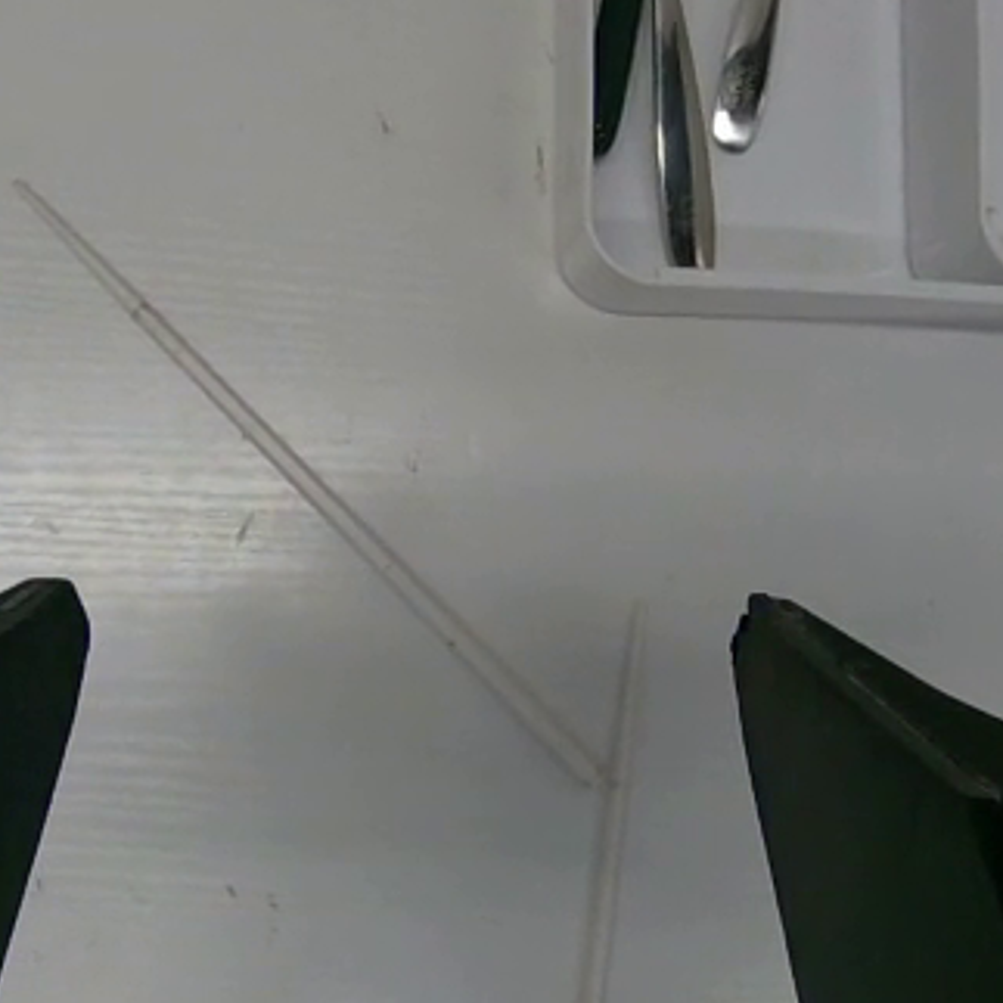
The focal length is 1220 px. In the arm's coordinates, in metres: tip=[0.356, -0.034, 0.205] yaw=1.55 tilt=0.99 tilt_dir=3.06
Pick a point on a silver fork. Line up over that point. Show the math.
Silver fork: pixel (737, 119)
Going straight down, the gripper lands at: (364, 612)
Gap right in the image ~ 0.105 m
Gap up in the image ~ 0.142 m
Image right, in the arm's axes = (cos(yaw), sin(yaw)) = (cos(1.55), sin(1.55)) = (0.021, 1.000)
Image up, in the arm's axes = (-sin(yaw), cos(yaw)) = (-1.000, 0.021)
Move = gap right * image right + gap up * image up = 0.105 * (0.021, 1.000) + 0.142 * (-1.000, 0.021) = (-0.140, 0.108) m
New position = tip + move = (0.356, -0.034) + (-0.140, 0.108) = (0.216, 0.074) m
Distance to move = sqrt((-0.140)**2 + 0.108**2) = 0.177 m
Already lined up (within 0.02 m)? 0.177 >= 0.02, so no
